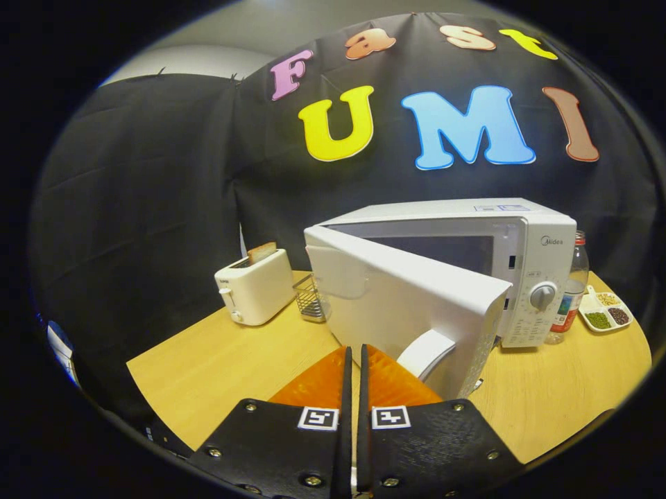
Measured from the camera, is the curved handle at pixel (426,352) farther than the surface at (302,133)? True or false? False
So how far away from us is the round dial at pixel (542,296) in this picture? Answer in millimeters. 190 millimeters
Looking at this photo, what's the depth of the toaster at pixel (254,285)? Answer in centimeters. 49.6 centimeters
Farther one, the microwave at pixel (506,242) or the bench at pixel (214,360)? The bench
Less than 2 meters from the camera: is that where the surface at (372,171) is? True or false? True
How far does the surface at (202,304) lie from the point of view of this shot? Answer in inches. 33.4 inches
